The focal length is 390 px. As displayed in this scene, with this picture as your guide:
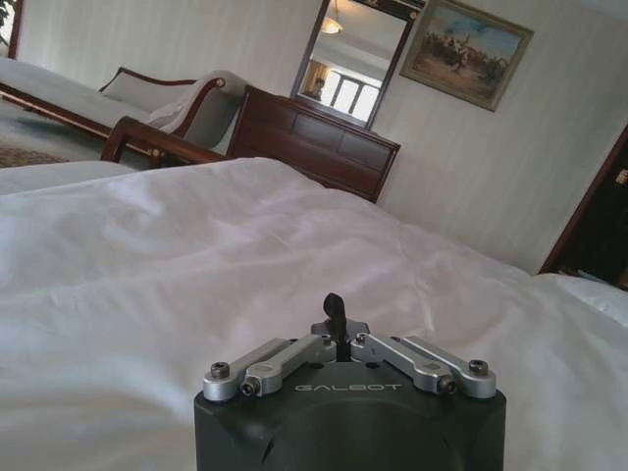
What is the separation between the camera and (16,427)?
18.0 centimetres

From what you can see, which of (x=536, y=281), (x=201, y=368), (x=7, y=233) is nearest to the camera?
(x=201, y=368)

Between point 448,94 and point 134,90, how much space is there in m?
2.526

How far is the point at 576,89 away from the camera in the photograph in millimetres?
2946

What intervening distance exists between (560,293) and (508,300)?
0.471 m

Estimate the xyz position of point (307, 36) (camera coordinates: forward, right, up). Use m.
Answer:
(3.037, -0.065, 1.605)

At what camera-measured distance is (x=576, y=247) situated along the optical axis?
3.085m

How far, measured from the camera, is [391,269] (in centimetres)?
65.3

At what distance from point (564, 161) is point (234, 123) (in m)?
2.646

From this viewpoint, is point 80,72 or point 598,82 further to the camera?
point 80,72

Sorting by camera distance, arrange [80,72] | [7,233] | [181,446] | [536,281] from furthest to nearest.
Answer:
[80,72] → [536,281] → [7,233] → [181,446]

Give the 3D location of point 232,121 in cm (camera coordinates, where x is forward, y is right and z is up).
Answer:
(298.7, -64.8, 92.1)

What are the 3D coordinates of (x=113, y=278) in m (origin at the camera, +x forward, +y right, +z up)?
(0.318, -0.167, -0.031)

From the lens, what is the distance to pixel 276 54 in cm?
309.2

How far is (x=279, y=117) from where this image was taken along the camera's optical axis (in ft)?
9.014

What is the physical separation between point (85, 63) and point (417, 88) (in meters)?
2.775

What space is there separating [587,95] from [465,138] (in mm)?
937

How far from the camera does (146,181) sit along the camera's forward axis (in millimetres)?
556

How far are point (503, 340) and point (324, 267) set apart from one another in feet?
0.917

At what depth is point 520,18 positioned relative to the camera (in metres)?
2.864

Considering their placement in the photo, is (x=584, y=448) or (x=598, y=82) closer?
(x=584, y=448)

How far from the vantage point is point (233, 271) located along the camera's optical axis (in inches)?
16.48
